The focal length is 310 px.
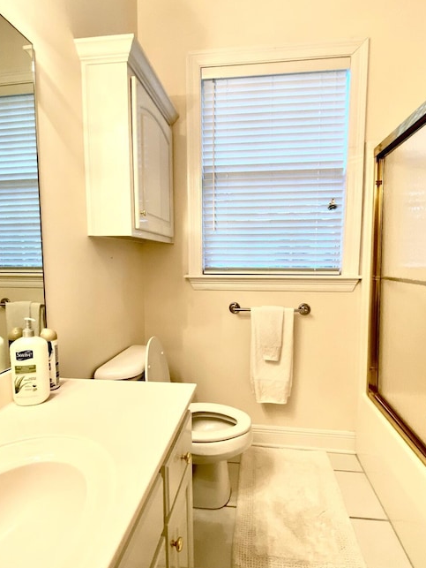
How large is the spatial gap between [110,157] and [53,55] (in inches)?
14.4

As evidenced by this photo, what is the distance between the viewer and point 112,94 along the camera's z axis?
126 centimetres

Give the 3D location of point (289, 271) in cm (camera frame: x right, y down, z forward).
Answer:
(47, -7, 190)

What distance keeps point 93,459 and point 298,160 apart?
180 cm

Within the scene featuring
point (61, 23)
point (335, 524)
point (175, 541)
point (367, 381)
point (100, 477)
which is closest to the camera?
point (100, 477)

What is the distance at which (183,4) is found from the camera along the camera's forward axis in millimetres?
1843

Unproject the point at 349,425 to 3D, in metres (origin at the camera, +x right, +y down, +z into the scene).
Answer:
(0.85, 0.88, 1.92)

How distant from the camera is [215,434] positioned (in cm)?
142

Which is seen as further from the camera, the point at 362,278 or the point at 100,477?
the point at 362,278

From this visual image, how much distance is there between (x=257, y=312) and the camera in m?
1.86

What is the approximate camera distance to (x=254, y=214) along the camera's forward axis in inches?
75.7

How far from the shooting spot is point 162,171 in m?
1.67

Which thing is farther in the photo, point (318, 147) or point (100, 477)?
point (318, 147)

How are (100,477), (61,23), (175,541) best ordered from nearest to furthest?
(100,477), (175,541), (61,23)

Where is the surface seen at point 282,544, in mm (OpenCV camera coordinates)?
(296, 1101, 1308)

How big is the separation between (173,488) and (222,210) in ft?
4.98

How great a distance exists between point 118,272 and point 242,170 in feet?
3.15

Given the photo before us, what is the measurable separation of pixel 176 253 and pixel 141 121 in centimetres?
81

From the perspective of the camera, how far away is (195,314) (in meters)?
2.01

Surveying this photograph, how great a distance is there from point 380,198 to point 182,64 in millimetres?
1404

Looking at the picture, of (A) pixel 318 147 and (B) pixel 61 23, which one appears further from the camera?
(A) pixel 318 147

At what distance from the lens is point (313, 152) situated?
1.84 meters

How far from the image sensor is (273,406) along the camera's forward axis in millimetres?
1984
